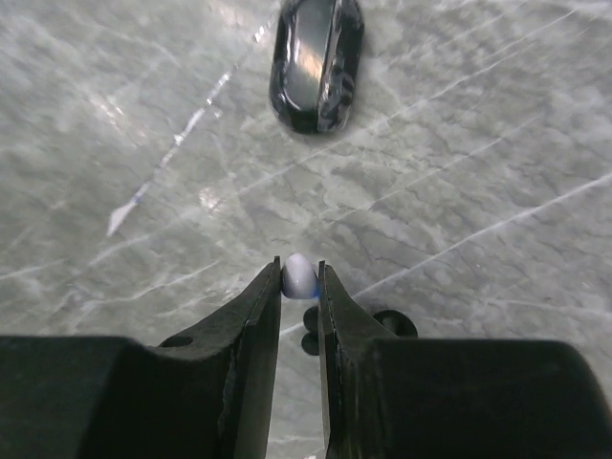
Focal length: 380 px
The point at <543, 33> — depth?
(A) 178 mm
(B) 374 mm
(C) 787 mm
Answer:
(A)
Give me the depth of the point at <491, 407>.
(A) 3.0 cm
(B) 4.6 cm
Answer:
(A)
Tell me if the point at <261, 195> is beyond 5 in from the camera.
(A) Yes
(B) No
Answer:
(A)
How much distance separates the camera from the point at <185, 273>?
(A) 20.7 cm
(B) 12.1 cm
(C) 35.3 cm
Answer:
(A)
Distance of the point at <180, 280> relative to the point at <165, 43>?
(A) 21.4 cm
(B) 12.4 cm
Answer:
(B)
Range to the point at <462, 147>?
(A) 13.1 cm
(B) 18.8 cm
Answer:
(B)
